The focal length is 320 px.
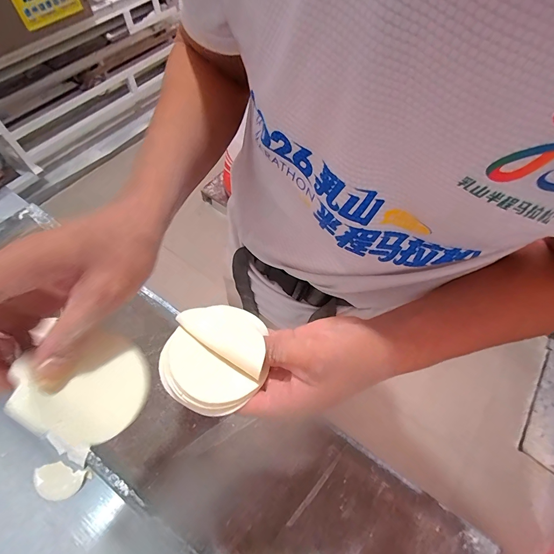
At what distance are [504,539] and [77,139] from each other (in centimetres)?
298.8

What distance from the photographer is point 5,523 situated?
46.8cm

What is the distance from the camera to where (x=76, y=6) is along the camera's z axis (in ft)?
5.42

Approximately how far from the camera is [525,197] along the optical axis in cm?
19.7

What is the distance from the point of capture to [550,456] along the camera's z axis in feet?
4.06

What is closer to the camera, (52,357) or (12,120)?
(52,357)

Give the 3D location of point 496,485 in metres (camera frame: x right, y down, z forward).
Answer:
(0.830, 0.789, 1.213)

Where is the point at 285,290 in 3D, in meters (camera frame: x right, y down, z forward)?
(0.011, 0.017, 0.411)

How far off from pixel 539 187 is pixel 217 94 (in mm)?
315

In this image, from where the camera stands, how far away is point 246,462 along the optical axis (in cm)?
50.7

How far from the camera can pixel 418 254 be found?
285 millimetres

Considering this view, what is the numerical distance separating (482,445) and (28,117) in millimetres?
3102

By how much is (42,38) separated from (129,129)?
0.86 m

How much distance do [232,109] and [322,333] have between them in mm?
289

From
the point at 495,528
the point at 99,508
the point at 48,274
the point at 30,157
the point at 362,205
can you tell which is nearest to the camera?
the point at 48,274

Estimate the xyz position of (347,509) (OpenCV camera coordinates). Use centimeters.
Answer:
(10.6, 35.0, 48.3)

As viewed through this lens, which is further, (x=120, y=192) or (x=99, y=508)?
(x=99, y=508)

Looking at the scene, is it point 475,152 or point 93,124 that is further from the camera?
point 93,124

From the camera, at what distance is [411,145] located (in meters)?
0.20

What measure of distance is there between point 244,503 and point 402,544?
0.24 metres

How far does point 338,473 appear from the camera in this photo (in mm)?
505

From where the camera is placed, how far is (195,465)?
0.50 meters

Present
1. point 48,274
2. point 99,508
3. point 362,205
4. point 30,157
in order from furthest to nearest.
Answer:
point 30,157
point 99,508
point 362,205
point 48,274
